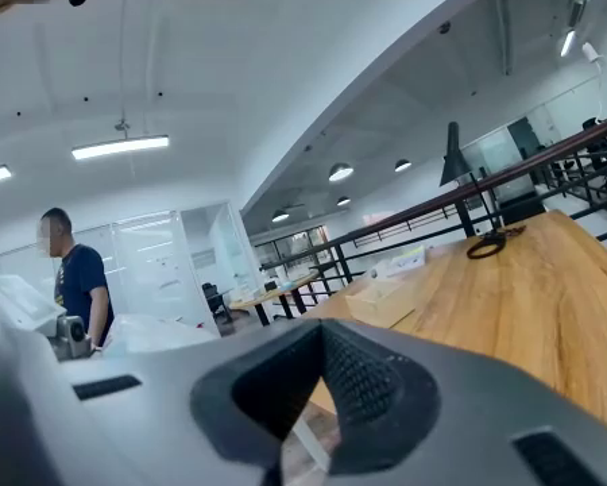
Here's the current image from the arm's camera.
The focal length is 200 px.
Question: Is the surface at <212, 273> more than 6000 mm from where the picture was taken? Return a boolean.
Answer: False

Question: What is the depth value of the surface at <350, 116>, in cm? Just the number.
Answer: 363.6

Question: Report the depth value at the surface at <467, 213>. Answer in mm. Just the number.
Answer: 1047

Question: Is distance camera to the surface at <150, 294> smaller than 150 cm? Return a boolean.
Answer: False

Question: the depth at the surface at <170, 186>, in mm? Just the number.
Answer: 3012

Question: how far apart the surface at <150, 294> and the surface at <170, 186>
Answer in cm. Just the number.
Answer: 172.6

